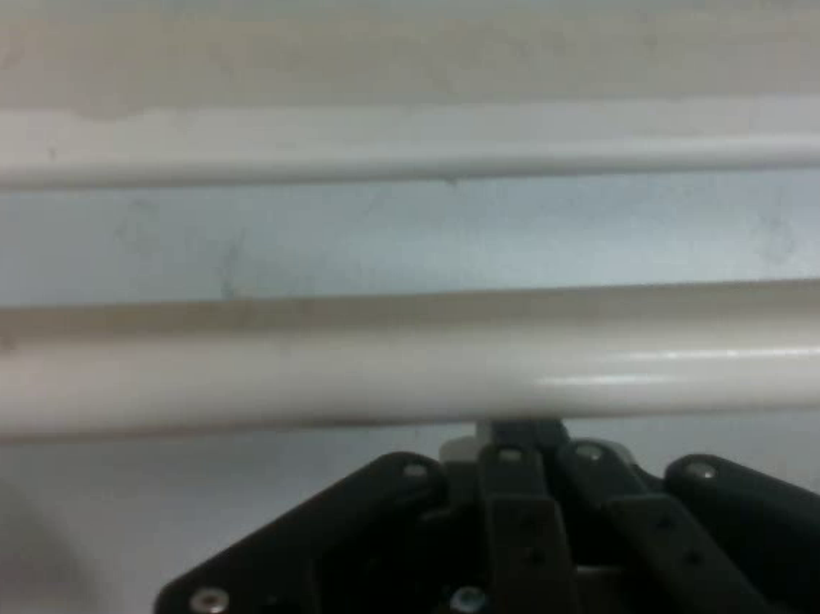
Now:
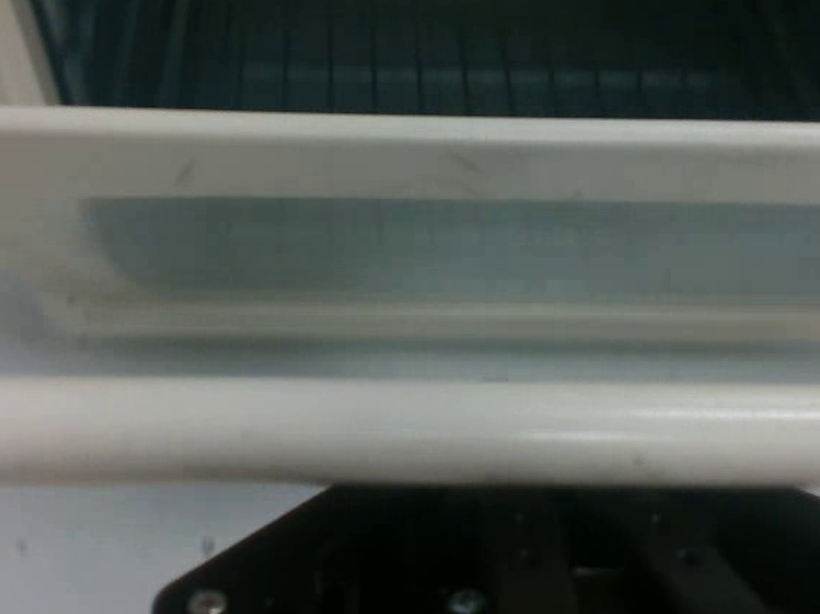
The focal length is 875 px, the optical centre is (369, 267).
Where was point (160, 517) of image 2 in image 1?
out of view
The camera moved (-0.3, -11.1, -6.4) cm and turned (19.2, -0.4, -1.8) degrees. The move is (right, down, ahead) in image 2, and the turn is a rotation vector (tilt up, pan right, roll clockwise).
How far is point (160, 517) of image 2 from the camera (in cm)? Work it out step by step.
Same point in image 1: out of view, so can't triangulate
Depth by eye: about 37.7 cm
